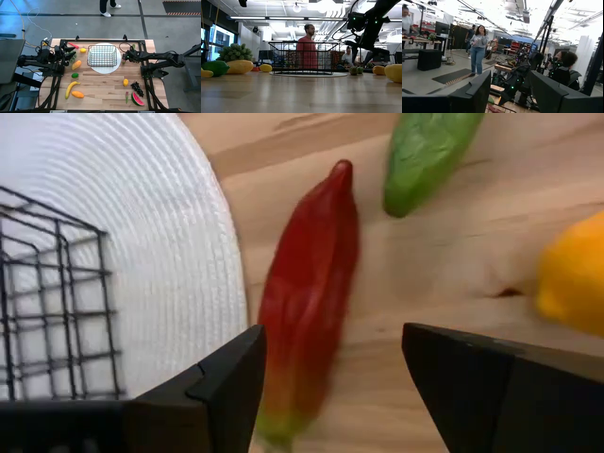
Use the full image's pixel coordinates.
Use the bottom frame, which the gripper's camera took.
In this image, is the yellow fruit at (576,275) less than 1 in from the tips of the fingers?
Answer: No
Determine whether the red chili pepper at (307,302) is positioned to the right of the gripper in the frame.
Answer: No
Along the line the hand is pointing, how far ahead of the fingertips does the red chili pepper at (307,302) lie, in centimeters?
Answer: 3.5 cm from the fingertips.
